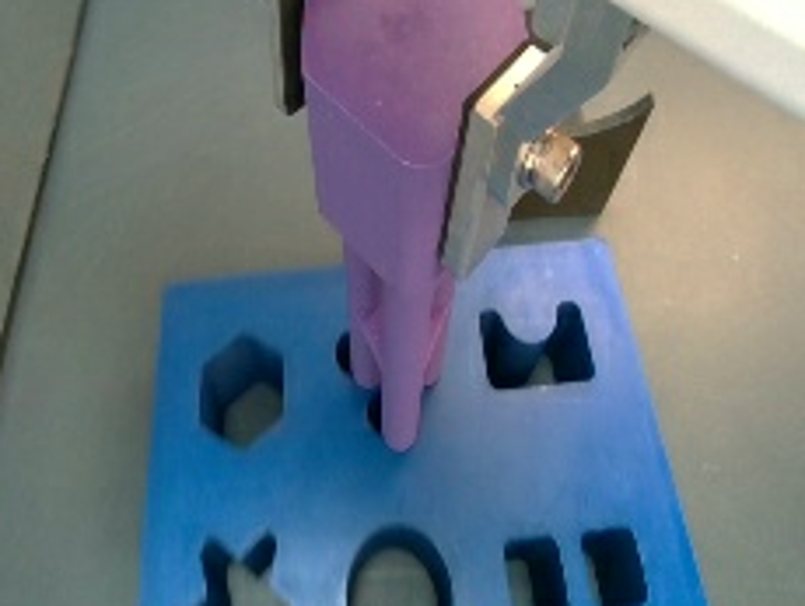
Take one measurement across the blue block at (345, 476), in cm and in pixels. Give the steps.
Actual size ≈ 22.3 cm
Edges: (152, 476), (670, 476)
Apparent size = 670 - 152 = 518 px
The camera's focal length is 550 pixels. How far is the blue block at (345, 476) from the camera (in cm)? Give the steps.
Distance from the camera = focal length · actual size / apparent size = 550 · 22.3 / 518 = 23.7 cm
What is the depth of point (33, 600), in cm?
26.7
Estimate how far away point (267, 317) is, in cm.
26.7
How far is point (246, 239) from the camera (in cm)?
34.2
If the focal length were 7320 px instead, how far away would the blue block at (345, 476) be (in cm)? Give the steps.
Distance from the camera = focal length · actual size / apparent size = 7320 · 22.3 / 518 = 315.1 cm
